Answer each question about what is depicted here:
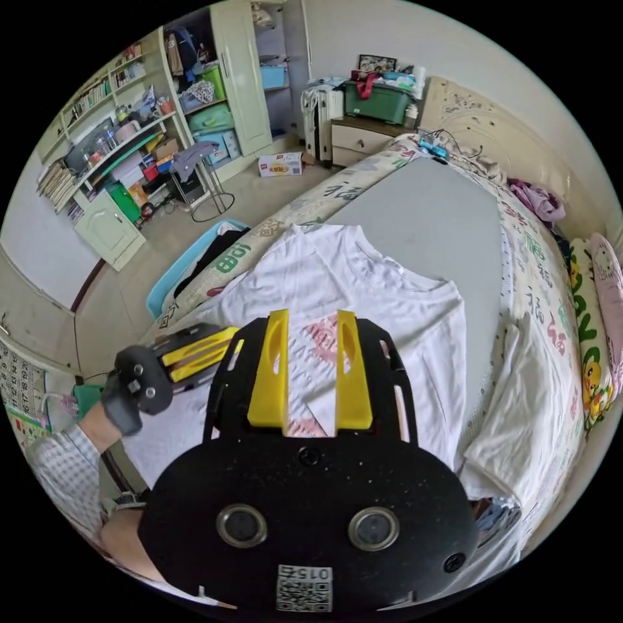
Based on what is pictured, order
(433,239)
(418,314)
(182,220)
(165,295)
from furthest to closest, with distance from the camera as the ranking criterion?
(182,220)
(165,295)
(433,239)
(418,314)

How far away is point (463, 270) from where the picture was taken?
0.315m

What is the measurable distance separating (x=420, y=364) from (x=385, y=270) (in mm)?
174

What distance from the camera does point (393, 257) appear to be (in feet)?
1.072

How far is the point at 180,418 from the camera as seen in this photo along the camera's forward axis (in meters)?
0.210

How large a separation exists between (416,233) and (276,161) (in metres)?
1.512

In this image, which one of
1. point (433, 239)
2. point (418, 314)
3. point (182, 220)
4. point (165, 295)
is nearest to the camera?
point (418, 314)

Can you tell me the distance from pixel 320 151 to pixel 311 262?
5.250ft

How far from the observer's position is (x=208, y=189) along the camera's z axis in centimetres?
128.1

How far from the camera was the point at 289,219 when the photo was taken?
41.6 centimetres

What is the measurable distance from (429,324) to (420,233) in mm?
231

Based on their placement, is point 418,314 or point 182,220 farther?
point 182,220

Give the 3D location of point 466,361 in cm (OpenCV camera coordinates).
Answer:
(26.7, 7.8, 24.4)

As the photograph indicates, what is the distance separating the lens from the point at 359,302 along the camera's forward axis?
287 millimetres

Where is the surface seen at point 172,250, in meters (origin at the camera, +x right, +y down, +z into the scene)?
(-1.058, -0.495, 1.087)

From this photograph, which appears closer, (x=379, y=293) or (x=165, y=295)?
(x=379, y=293)

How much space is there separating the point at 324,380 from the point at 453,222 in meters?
0.537

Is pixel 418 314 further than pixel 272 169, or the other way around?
pixel 272 169

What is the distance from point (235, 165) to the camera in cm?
136.5

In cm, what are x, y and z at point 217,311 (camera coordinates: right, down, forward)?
(-16.5, -0.9, 29.1)

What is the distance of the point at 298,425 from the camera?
21.5cm

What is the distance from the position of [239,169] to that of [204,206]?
0.603m

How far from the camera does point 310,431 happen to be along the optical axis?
212mm
